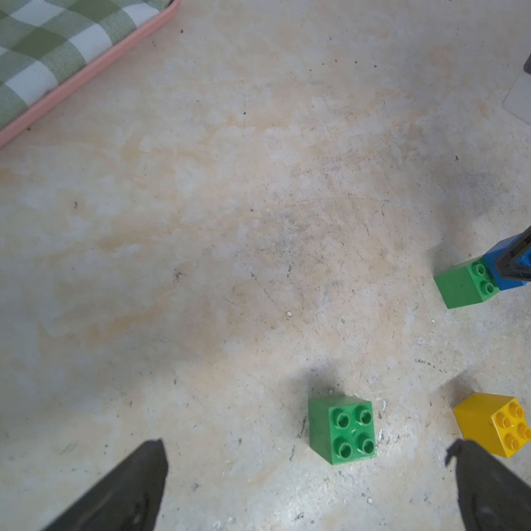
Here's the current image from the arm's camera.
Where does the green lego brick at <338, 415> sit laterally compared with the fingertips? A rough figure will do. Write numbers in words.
two centimetres right
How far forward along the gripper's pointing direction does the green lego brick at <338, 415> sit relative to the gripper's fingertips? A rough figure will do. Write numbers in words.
six centimetres
